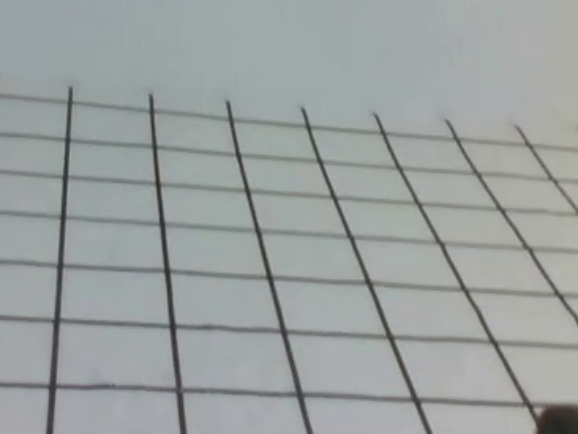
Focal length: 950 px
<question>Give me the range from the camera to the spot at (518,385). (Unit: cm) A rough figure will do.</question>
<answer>44cm</answer>
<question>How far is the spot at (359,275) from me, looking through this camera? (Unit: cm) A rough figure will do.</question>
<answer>48cm</answer>
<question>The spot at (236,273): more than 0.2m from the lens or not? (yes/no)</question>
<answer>Yes</answer>
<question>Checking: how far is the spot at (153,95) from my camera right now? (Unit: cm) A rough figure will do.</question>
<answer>59cm</answer>
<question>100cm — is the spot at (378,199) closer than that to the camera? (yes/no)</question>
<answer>Yes</answer>
